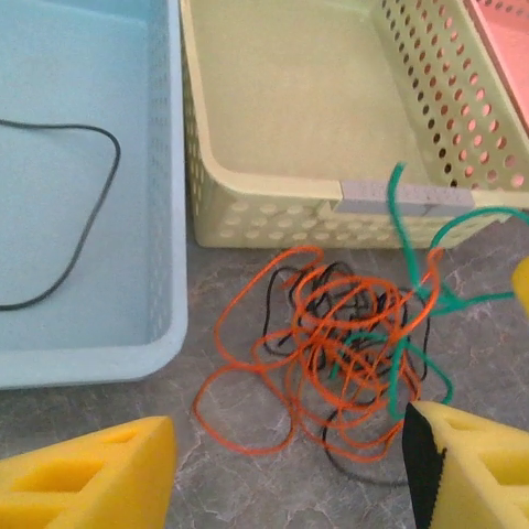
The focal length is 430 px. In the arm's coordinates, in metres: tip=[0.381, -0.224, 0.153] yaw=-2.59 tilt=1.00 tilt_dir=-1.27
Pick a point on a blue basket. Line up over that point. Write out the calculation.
Blue basket: at (68, 364)
Spot straight below the gripper: (189, 468)
Error right in the image ≈ -0.053 m
Error up in the image ≈ 0.023 m
Image right, in the arm's axes = (cos(yaw), sin(yaw)) = (cos(-2.59), sin(-2.59)) = (-0.852, -0.524)
Image up, in the arm's axes = (-sin(yaw), cos(yaw)) = (0.524, -0.852)
Move = error right × image right + error up × image up = -0.053 × (-0.852, -0.524) + 0.023 × (0.524, -0.852) = (0.057, 0.008) m
Goal = tip + move = (0.381, -0.224) + (0.057, 0.008) = (0.438, -0.216) m
Distance to move = √(0.057² + 0.008²) = 0.058 m
Lined up already (within 0.02 m)? 0.058 ≥ 0.02, so no
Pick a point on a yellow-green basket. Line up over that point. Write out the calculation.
Yellow-green basket: at (267, 215)
Spot straight below the gripper: (189, 468)
Error right in the image ≈ 0.020 m
Error up in the image ≈ 0.119 m
Image right, in the arm's axes = (cos(yaw), sin(yaw)) = (cos(-2.59), sin(-2.59)) = (-0.852, -0.524)
Image up, in the arm's axes = (-sin(yaw), cos(yaw)) = (0.524, -0.852)
Move = error right × image right + error up × image up = 0.020 × (-0.852, -0.524) + 0.119 × (0.524, -0.852) = (0.045, -0.112) m
Goal = tip + move = (0.381, -0.224) + (0.045, -0.112) = (0.426, -0.336) m
Distance to move = √(0.045² + (-0.112)²) = 0.121 m
Lined up already (within 0.02 m)? 0.121 ≥ 0.02, so no
